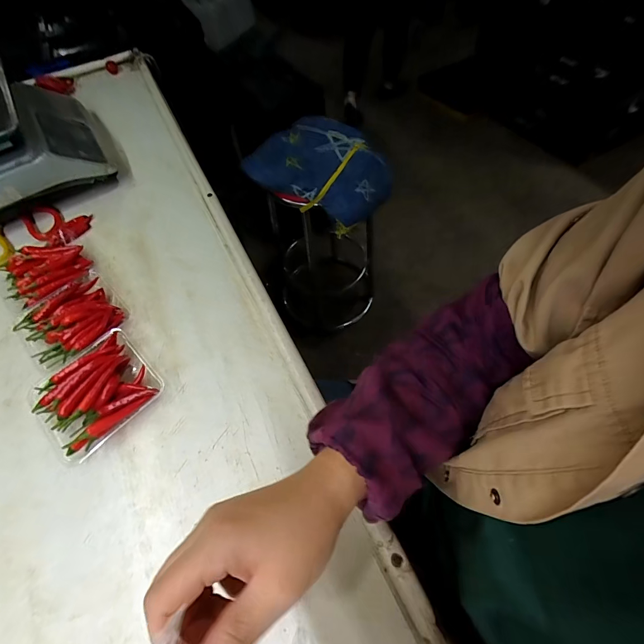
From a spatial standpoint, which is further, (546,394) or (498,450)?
(498,450)

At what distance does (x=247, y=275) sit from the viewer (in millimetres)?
500

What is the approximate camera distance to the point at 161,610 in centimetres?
17.2

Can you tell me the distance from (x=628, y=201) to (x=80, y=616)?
0.52 m

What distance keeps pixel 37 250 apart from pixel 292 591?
61.5 centimetres

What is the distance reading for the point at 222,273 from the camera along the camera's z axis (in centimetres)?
53.2

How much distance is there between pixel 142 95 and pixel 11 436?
2.707ft

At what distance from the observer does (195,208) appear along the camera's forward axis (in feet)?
2.02

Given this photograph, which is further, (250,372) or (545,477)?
(250,372)

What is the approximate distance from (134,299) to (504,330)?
477mm

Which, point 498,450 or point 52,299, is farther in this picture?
point 52,299

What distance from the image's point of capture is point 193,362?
0.46 metres

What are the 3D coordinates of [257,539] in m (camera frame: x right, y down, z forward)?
(-0.034, 0.114, 0.187)

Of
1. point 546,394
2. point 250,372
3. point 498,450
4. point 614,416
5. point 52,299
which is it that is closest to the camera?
point 614,416

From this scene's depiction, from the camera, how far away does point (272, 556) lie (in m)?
0.18

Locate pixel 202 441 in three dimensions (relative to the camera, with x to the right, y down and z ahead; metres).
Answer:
(-0.134, 0.134, 0.398)

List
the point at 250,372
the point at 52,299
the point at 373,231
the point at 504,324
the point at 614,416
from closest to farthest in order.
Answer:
1. the point at 614,416
2. the point at 504,324
3. the point at 250,372
4. the point at 52,299
5. the point at 373,231

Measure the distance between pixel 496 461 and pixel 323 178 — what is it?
83.3 centimetres

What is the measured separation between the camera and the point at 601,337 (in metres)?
0.17

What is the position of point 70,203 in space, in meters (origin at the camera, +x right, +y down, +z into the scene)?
(-0.450, -0.212, 0.637)

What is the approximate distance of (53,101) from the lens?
72.0 cm

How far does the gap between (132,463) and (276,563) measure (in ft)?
0.91

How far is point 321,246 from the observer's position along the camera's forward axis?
1455 mm
